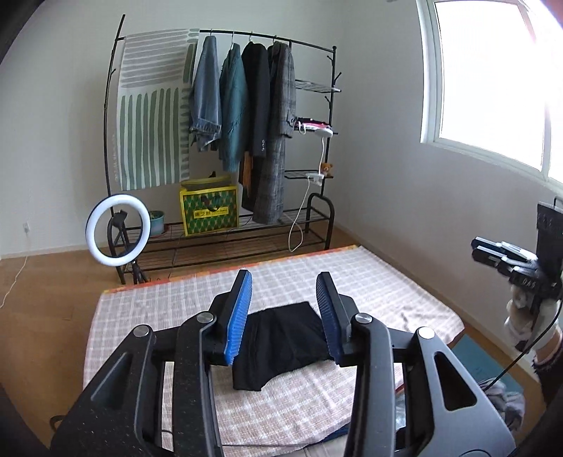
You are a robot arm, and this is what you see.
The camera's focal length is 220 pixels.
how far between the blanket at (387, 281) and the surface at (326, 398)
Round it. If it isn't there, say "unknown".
Around 55 centimetres, point to point.
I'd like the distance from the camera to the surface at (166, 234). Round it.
Around 117 centimetres.
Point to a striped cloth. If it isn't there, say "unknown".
(155, 109)
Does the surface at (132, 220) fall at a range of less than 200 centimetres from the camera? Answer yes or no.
yes
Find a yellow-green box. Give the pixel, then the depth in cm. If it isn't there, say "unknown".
(209, 207), 115 centimetres
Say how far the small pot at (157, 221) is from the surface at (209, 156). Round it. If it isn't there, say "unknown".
Roughly 50 centimetres in a straight line.
